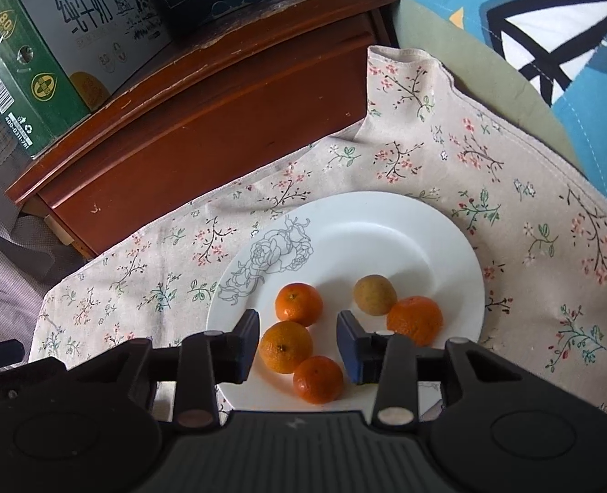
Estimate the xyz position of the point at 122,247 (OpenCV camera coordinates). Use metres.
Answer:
(-0.234, 0.002, 0.399)

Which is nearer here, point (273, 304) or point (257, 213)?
point (273, 304)

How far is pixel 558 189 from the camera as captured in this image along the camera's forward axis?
150mm

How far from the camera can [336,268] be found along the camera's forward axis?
0.266 metres

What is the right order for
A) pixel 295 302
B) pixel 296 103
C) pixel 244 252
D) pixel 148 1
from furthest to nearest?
1. pixel 148 1
2. pixel 296 103
3. pixel 244 252
4. pixel 295 302

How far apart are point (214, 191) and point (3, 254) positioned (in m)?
0.449

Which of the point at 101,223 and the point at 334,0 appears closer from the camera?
the point at 334,0

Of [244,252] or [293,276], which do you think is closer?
[293,276]

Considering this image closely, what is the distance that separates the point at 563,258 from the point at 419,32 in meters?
0.217

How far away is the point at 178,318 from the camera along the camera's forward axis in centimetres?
29.8

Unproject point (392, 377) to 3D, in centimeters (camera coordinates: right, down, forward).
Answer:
(2.1, 3.0, 7.3)

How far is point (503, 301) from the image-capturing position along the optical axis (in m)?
0.199

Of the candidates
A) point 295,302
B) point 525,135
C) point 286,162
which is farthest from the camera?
point 286,162

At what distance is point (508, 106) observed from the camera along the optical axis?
0.571ft

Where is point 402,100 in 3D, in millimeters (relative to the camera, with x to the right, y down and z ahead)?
(92, -134, 286)

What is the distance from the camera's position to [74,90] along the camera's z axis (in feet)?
0.819

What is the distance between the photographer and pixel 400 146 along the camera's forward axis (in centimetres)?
32.5

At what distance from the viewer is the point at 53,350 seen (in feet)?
1.116

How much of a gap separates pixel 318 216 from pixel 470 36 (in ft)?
0.634

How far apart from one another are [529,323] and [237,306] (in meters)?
0.217

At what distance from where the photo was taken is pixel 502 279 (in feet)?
0.684

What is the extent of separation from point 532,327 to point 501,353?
0.096 ft

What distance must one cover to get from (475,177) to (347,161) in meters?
0.132
